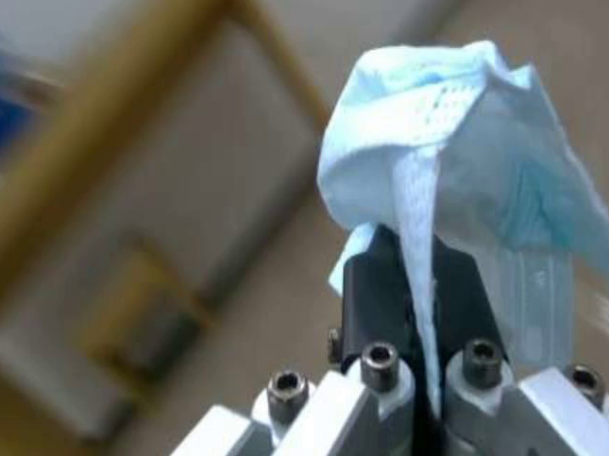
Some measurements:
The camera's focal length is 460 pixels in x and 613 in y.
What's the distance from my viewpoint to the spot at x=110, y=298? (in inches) The depth is 68.5 inches.
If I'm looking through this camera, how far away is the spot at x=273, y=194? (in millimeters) Depth: 1924 millimeters.
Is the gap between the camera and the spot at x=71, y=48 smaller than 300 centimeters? yes
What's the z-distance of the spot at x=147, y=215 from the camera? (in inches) Its depth is about 72.7 inches.
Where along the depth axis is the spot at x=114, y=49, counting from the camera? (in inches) It's 53.7 inches away.
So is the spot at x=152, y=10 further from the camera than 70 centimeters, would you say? yes
